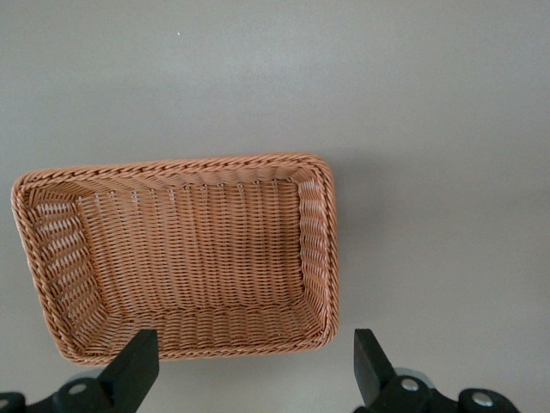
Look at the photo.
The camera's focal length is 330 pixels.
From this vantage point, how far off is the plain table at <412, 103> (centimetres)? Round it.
39cm.
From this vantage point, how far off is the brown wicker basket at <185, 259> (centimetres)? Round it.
43cm.
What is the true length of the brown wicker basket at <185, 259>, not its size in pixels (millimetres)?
340mm.
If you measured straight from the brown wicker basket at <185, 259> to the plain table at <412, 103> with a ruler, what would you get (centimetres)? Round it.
34cm.
